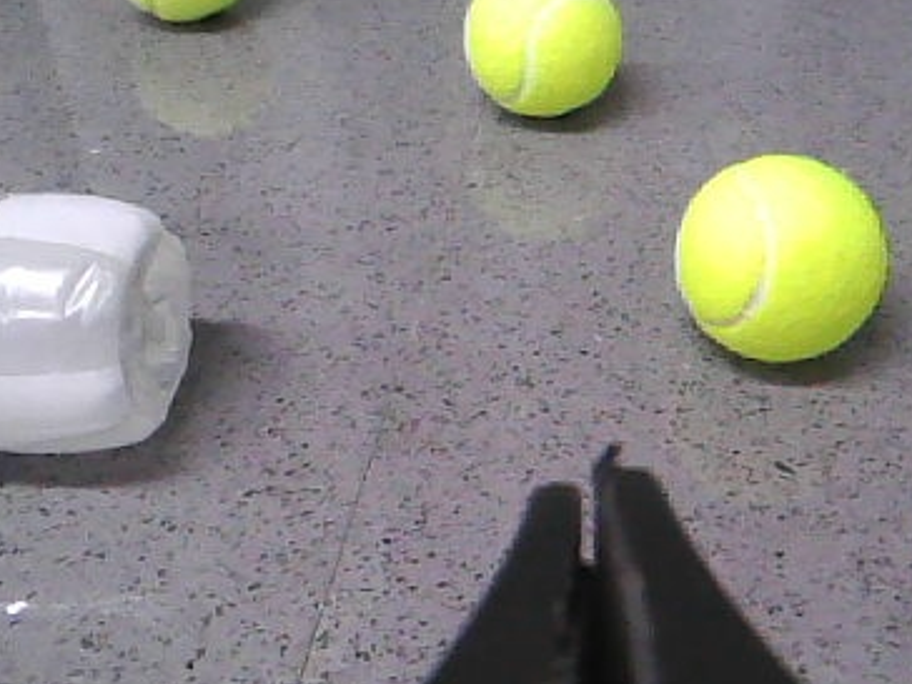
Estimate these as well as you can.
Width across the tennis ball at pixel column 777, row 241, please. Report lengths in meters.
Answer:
0.066 m
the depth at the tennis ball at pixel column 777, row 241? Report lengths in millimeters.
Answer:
370 mm
